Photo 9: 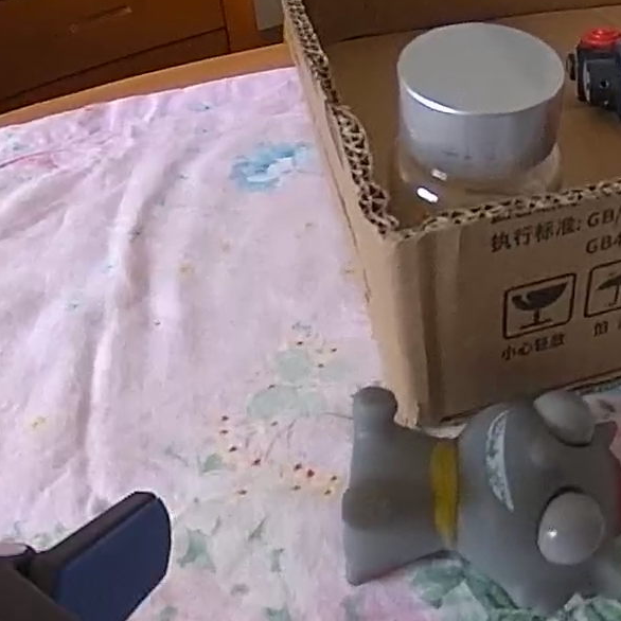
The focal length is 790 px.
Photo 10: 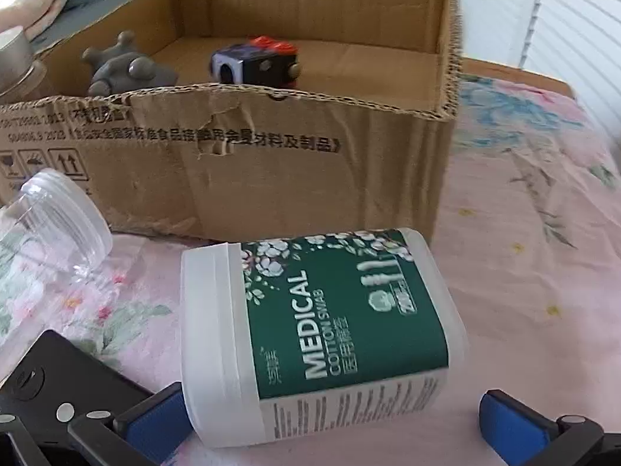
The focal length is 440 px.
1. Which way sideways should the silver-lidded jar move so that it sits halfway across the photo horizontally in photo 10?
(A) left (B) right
(B)
